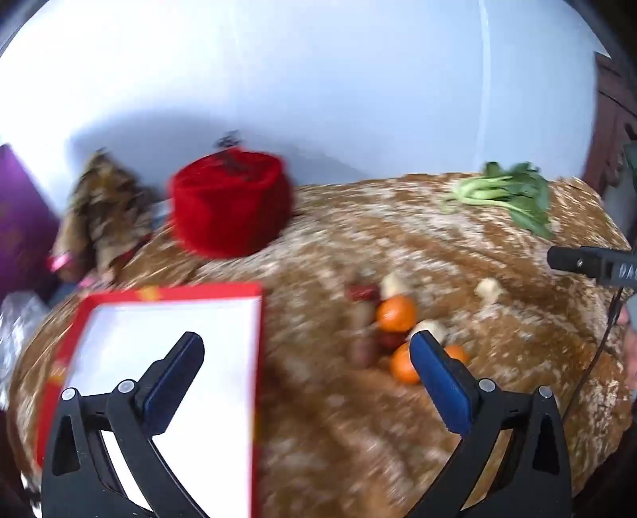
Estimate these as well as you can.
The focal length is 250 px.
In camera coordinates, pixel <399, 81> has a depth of 26.3 centimeters.
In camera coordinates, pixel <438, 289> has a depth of 22.7 centimeters.
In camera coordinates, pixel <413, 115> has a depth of 30.0 centimeters.
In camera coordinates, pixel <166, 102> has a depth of 28.1 centimeters.
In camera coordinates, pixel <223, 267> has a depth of 28.4 centimeters.
